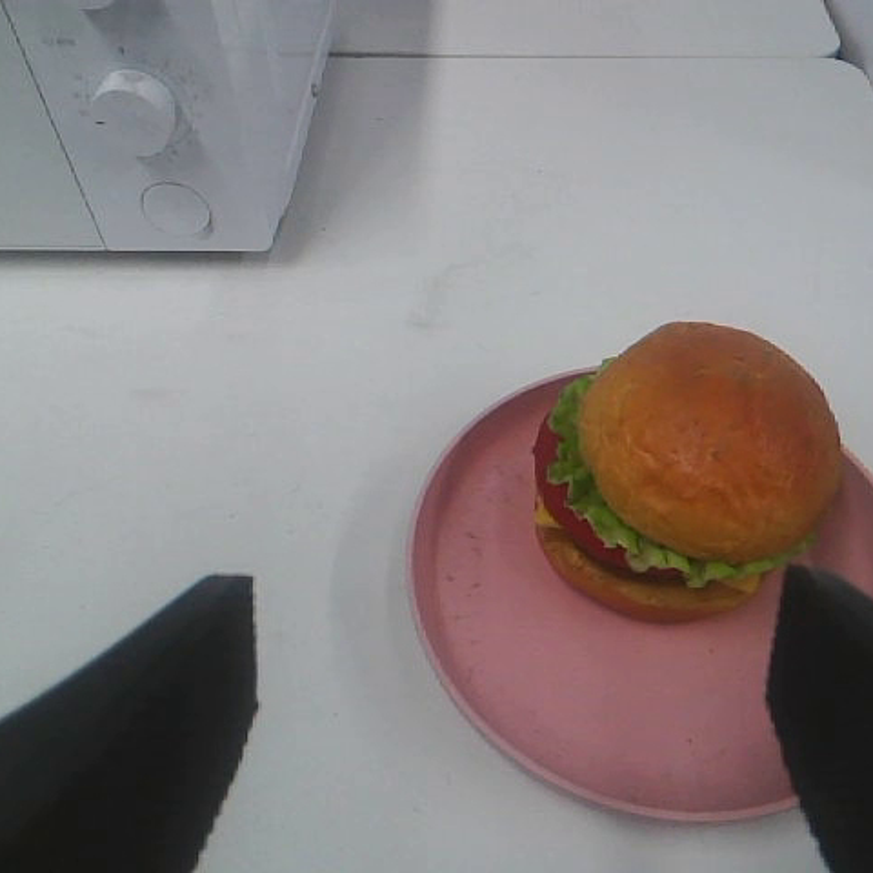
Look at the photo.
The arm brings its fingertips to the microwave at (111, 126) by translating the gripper 0.18 m to the left, 0.04 m up and 0.36 m forward.
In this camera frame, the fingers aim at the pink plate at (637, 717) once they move down.
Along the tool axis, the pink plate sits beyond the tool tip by 0.18 m.
